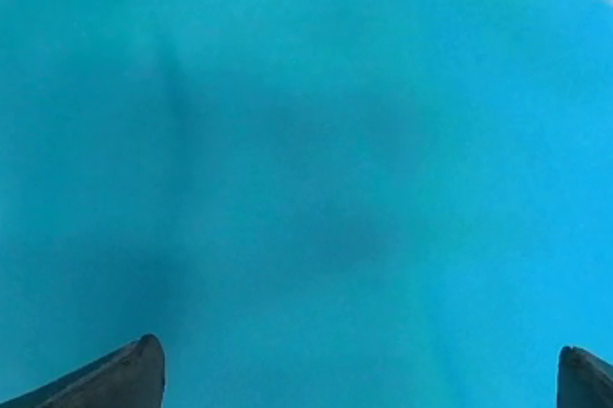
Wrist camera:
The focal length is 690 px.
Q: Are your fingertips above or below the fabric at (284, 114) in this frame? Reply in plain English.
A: The fingertips appear below the fabric at (284, 114) in the frame.
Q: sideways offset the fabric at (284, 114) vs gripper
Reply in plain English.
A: 2.5 centimeters left or so.
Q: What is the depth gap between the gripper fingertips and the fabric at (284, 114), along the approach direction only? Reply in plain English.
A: Roughly 8.7 centimeters.
